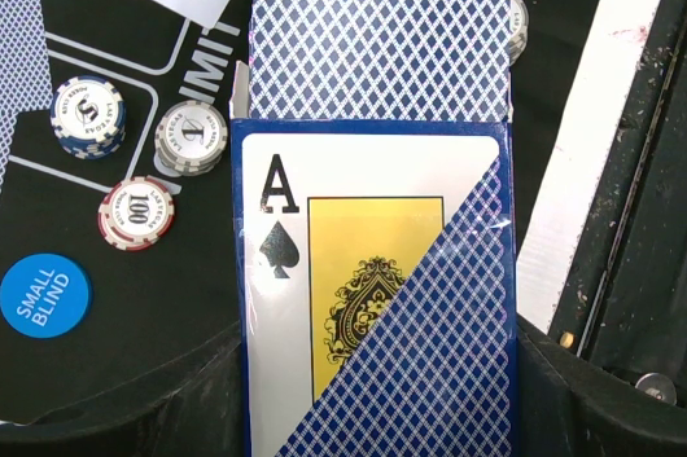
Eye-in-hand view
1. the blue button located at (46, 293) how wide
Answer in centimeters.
~5.1 cm
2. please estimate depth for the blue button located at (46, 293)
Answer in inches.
~11.8 in
